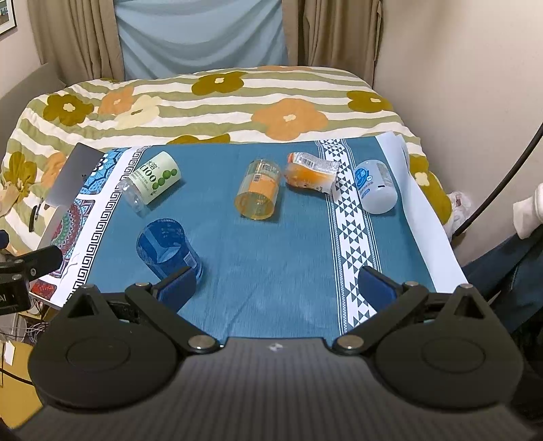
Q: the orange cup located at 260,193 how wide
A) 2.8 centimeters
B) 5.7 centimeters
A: B) 5.7 centimeters
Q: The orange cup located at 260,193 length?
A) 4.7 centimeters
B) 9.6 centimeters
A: B) 9.6 centimeters
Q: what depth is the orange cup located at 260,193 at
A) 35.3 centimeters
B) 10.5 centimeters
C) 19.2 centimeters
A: A) 35.3 centimeters
